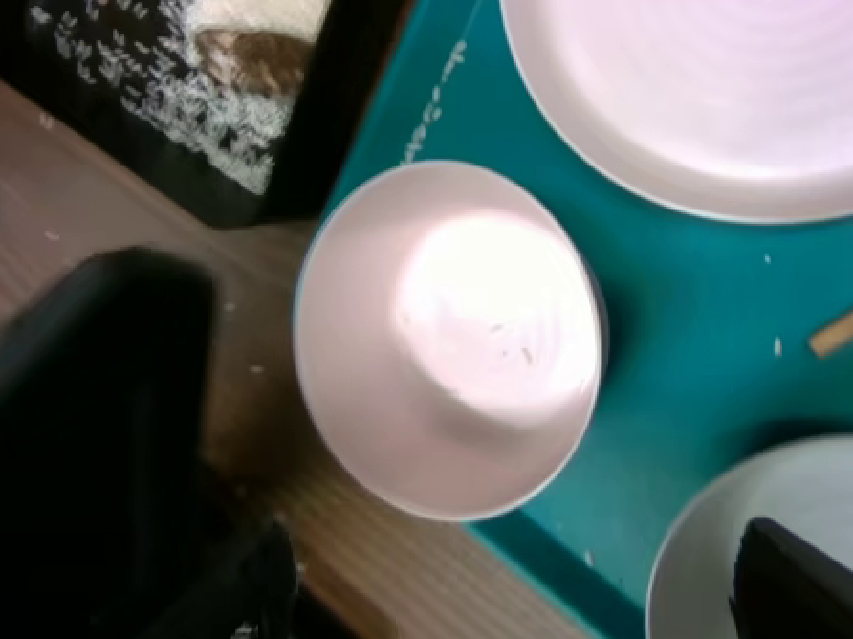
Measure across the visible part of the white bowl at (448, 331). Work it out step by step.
Physical size ≈ 11.8 cm
Opposite edges: (448, 161), (448, 519)
Size in pixels = 519 - 161 = 358 px
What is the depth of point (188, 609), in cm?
6.7
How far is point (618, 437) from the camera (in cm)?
23.0
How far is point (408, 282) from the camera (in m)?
0.260
